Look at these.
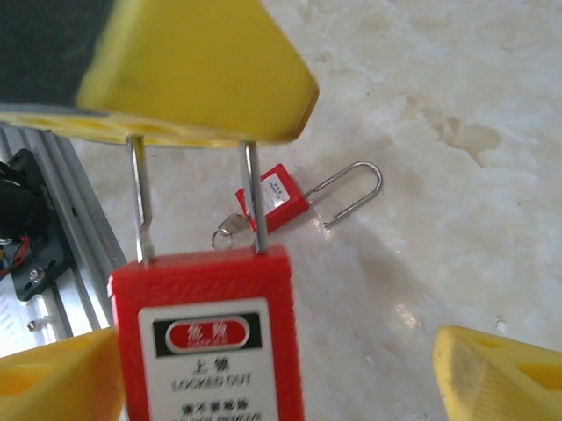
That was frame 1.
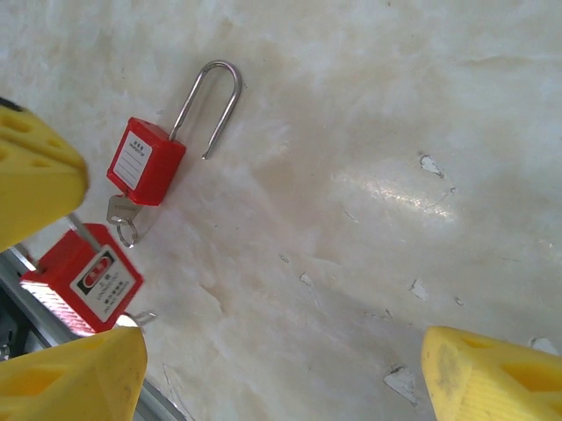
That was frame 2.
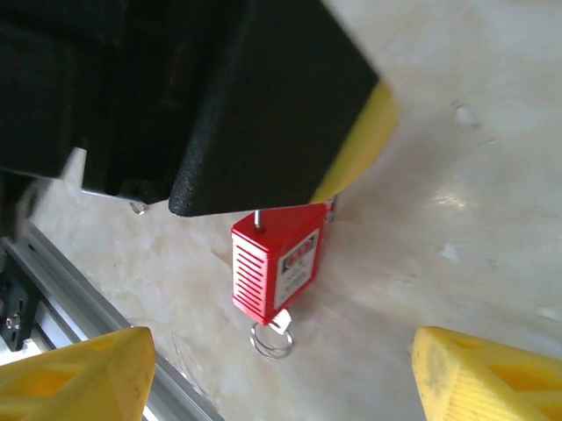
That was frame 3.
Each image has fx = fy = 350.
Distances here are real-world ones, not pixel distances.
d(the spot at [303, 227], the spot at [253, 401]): 4.6 inches
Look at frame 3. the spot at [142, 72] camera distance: 2.6 inches
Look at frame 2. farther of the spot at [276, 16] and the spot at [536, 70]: the spot at [276, 16]
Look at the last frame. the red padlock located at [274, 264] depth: 4.9 inches
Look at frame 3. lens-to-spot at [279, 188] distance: 3.4 inches
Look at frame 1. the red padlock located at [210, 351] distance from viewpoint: 2.8 inches
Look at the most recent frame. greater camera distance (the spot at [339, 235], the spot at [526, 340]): the spot at [339, 235]
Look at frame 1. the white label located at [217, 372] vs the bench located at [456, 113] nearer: the white label
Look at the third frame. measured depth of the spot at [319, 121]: 3.0 inches
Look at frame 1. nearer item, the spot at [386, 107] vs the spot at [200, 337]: the spot at [200, 337]
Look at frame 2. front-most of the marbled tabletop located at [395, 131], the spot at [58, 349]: the spot at [58, 349]
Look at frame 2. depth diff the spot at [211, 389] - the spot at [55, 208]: 3.4 inches
